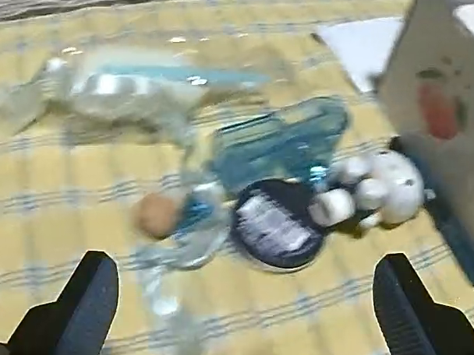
With axes x right, y down, z forward, give the vector in mm that goes from the camera to the blue plastic pack.
[26, 3, 280]
